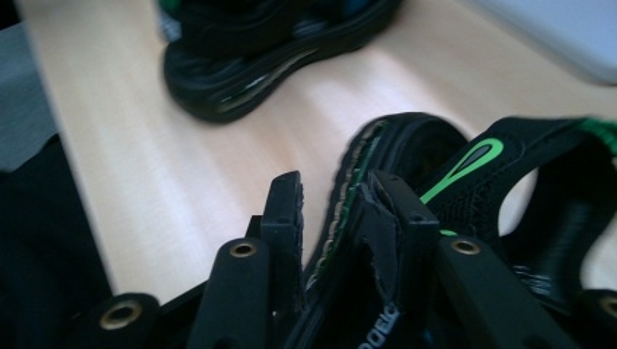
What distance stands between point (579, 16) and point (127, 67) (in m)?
0.328

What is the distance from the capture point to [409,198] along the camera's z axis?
0.085 m

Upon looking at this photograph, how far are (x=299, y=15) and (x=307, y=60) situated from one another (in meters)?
0.038

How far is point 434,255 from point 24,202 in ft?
1.158

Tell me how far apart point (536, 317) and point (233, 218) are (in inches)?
6.16

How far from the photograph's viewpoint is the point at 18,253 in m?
0.242

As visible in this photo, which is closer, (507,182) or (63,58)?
(507,182)

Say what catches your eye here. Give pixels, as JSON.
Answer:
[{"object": "sandal", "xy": [510, 189]}]

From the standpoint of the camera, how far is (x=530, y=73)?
20.8 cm

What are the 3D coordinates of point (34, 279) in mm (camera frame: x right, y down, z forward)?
(-201, 78, 231)

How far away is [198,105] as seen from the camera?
0.649 ft

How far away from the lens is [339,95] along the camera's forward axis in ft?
0.710

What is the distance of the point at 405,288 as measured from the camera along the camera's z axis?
0.078 meters

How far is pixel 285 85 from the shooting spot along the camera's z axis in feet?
0.737

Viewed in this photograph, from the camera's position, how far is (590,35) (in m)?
0.202

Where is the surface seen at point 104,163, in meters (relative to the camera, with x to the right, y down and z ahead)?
(-0.137, -0.007, 0.211)

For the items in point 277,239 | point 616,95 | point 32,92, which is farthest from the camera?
point 32,92

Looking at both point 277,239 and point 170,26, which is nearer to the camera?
point 277,239
